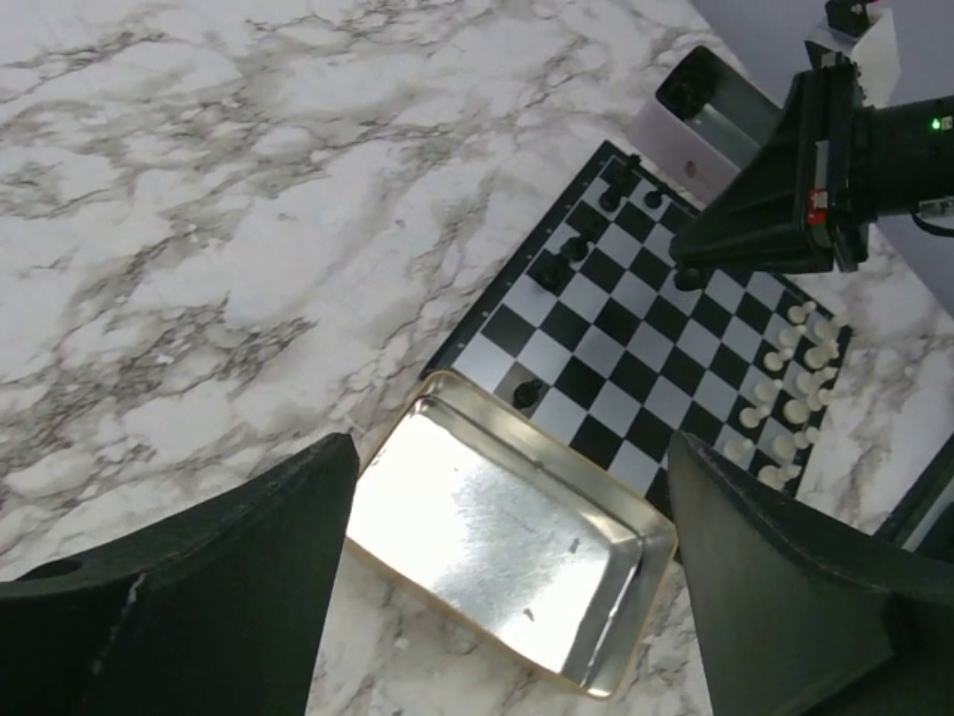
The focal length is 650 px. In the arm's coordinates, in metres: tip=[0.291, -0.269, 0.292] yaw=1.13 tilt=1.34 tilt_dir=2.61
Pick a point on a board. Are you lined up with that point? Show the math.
Board: at (620, 357)
Spot straight below the gripper: (363, 587)
Gap right in the picture ~ 0.167 m
Gap up in the picture ~ 0.168 m
Picture right, in the arm's axes = (cos(yaw), sin(yaw)) = (cos(1.13), sin(1.13)) = (0.427, 0.904)
Picture up, in the arm's axes = (-sin(yaw), cos(yaw)) = (-0.904, 0.427)
Move = gap right * picture right + gap up * picture up = 0.167 * (0.427, 0.904) + 0.168 * (-0.904, 0.427) = (-0.081, 0.223) m
New position = tip + move = (0.291, -0.269) + (-0.081, 0.223) = (0.210, -0.046) m
Length of the move = sqrt((-0.081)**2 + 0.223**2) = 0.237 m
Lined up (within 0.02 m)? 0.237 >= 0.02, so no
